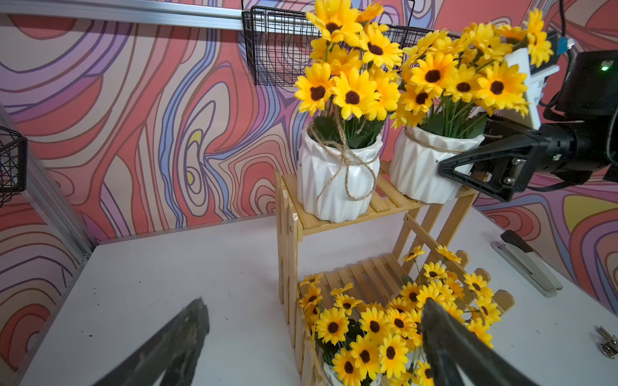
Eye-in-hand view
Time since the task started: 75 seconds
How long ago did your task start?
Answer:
75 seconds ago
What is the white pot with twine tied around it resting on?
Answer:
It is resting on the top shelf of a wooden rack.
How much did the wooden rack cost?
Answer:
I can't tell the rack's price from the photo.
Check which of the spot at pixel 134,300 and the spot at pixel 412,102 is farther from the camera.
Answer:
Checking the spot at pixel 134,300 against the spot at pixel 412,102, the farther from the camera turns out to be the spot at pixel 134,300.
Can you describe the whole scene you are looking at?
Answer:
A wooden rack stands on a white table, holding yellow artificial-looking flowers on its upper and lower levels, with white pots on top. A black robot arm's gripper is at the pot on the right. Behind the table is a wall with a colorful swirling pattern and black wire baskets.
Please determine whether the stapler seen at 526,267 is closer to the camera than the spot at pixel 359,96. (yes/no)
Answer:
No.
